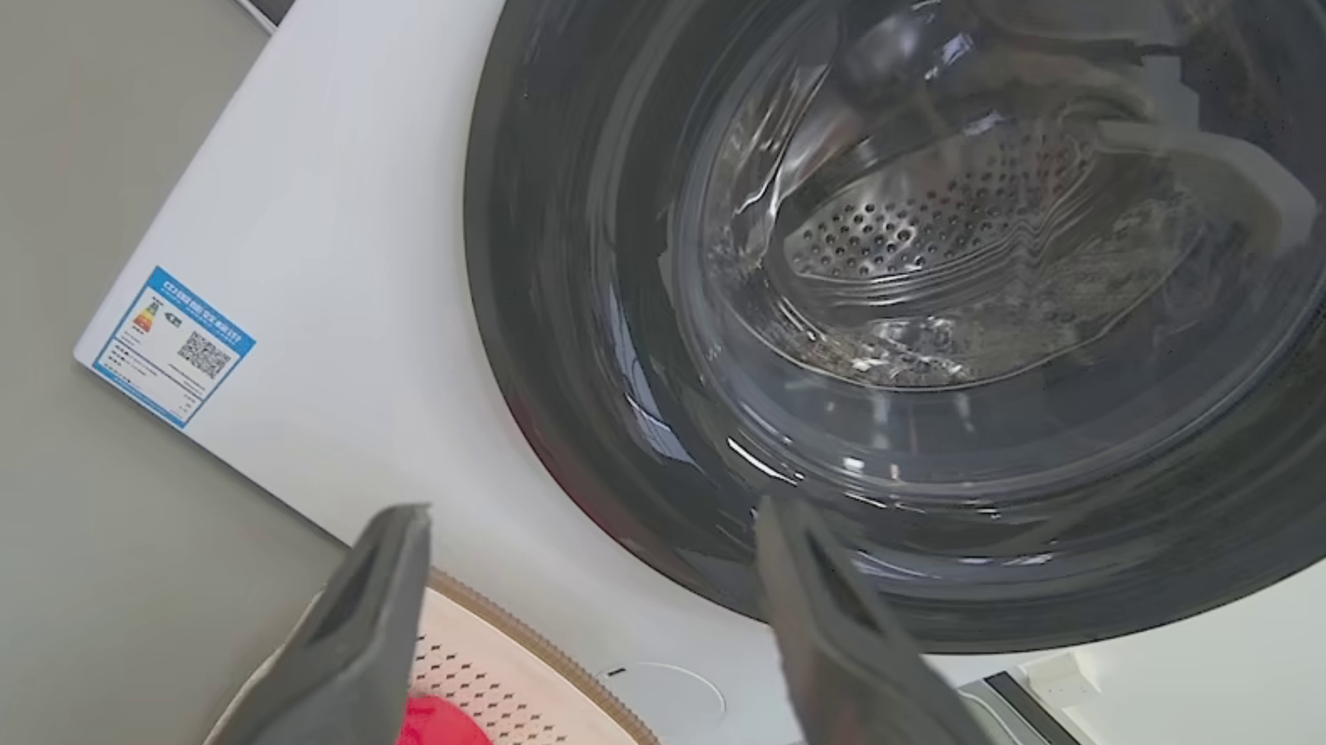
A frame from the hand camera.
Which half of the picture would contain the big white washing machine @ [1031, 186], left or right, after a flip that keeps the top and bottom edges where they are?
left
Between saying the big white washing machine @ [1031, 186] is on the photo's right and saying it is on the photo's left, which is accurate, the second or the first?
the first
